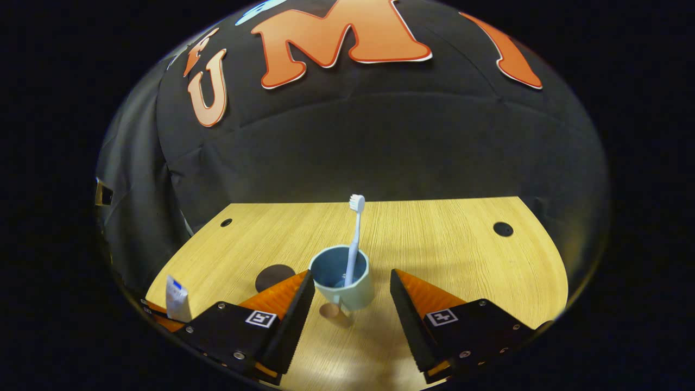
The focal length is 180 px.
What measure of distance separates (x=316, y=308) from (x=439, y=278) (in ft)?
0.68

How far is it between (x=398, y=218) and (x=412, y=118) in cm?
25.6

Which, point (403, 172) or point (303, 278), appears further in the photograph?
point (403, 172)

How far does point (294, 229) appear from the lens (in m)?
0.45

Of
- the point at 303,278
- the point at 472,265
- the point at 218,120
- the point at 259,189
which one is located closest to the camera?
the point at 303,278

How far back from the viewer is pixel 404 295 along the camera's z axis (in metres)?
0.10

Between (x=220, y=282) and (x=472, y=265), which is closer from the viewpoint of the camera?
(x=472, y=265)

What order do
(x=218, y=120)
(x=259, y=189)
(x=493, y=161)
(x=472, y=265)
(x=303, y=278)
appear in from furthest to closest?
(x=259, y=189) → (x=218, y=120) → (x=493, y=161) → (x=472, y=265) → (x=303, y=278)

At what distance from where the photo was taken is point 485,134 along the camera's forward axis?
258mm

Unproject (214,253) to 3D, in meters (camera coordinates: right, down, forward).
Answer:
(-0.416, 0.187, 0.397)

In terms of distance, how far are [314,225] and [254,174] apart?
30.0 cm

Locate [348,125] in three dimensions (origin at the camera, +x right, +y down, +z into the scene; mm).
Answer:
(0, -181, 341)

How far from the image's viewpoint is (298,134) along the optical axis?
1.262ft

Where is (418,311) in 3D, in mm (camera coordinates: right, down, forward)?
(40, 73, 75)

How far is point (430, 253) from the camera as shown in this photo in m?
0.28

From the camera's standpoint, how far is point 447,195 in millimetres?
402

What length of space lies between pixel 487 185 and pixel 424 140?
0.721 ft

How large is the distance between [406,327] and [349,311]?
0.574ft

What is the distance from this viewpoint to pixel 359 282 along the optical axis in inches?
6.76

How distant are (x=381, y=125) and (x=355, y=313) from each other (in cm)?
38.9

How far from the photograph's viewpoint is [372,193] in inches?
18.20

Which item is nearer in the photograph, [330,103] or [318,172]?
[330,103]

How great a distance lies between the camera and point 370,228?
391 mm
